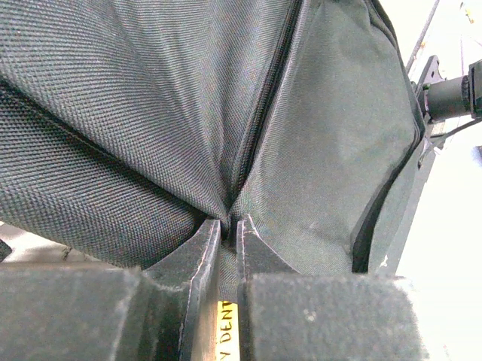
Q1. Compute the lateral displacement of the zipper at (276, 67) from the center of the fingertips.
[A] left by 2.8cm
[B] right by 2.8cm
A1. [B]

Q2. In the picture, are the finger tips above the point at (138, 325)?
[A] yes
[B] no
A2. [A]

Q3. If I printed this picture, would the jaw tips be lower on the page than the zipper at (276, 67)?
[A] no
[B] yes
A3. [B]

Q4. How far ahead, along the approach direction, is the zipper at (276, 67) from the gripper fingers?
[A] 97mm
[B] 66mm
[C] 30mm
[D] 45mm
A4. [A]

